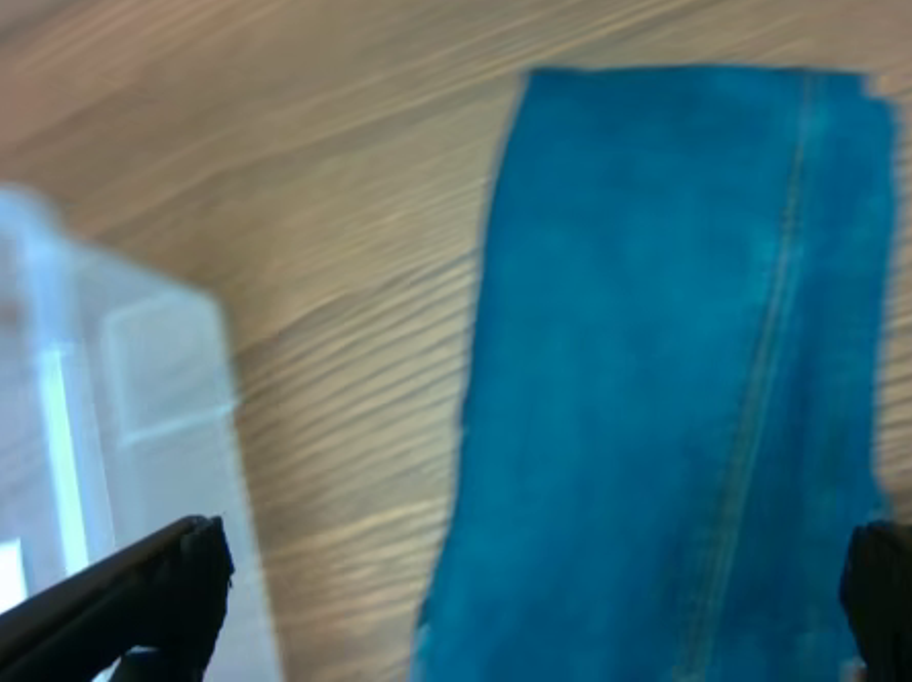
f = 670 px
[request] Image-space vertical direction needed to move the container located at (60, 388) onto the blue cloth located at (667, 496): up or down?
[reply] Down.
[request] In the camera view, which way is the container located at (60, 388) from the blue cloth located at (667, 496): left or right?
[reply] Left.
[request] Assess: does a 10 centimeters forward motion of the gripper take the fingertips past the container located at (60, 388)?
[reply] Nope.
